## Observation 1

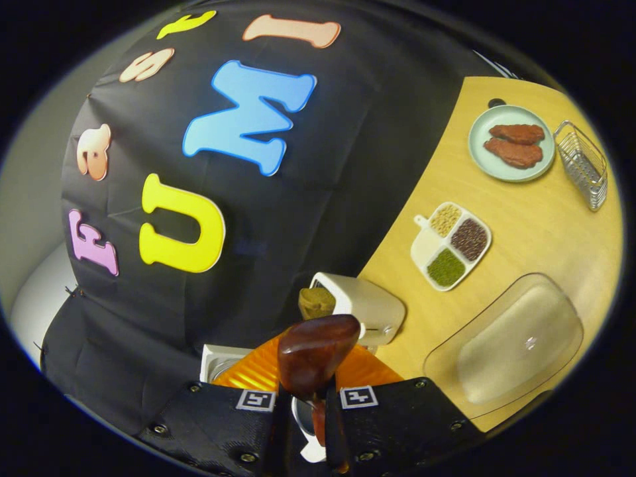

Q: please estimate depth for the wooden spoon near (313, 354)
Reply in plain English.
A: 7 cm.
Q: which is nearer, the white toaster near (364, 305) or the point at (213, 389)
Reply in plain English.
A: The point at (213, 389), it seems.
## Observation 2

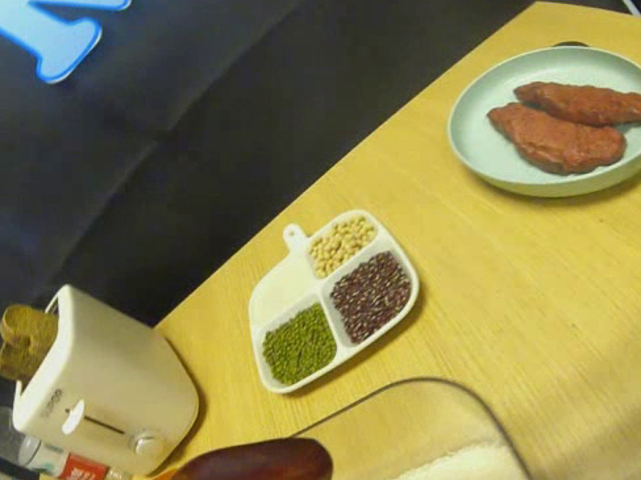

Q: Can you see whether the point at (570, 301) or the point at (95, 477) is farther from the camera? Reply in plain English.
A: The point at (95, 477), I'd say.
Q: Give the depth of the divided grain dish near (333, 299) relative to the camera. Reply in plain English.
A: Around 35 cm.
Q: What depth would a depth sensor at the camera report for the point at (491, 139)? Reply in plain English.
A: Roughly 36 cm.
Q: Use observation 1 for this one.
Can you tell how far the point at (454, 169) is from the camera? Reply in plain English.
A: Approximately 40 cm.
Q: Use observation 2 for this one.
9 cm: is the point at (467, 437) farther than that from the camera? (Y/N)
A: Y.
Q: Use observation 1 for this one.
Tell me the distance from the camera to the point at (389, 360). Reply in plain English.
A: Its depth is about 40 cm.
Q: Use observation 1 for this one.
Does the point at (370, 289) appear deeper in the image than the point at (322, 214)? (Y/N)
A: N.
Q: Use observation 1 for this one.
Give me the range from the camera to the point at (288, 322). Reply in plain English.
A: 77 cm.
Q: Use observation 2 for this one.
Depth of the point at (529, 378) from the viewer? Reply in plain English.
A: Maybe 22 cm.
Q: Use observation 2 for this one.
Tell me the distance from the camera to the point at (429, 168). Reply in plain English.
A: 42 cm, roughly.
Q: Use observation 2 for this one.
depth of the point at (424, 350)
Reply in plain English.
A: Its depth is about 28 cm.
